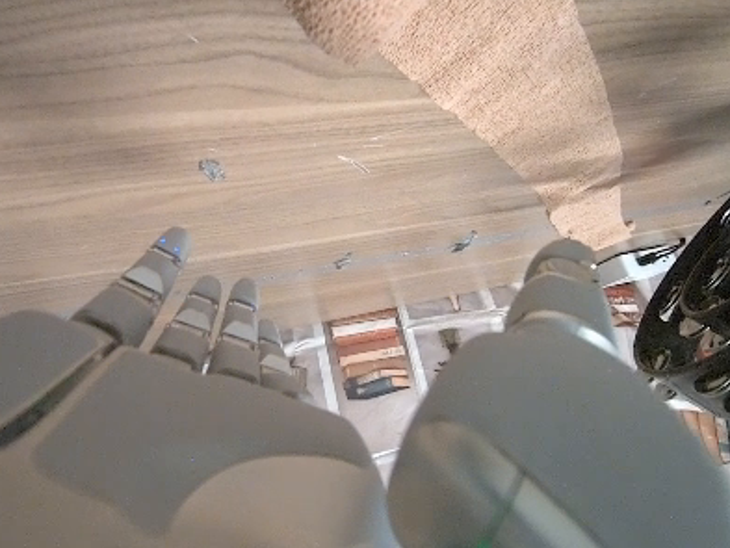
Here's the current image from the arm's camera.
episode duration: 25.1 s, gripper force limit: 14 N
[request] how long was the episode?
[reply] 25.1 s
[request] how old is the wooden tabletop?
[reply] Can't tell its age from a photo.
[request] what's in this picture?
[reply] A grey robot hand over a scuffed wood-grain surface with a strip of tan textured material on it, a black openwork object at the right, and shelves of what look like books in the background.
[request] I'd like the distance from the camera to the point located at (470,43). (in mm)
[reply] It's about 228 millimetres away.
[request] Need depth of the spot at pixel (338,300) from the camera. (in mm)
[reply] That's 633 millimetres.
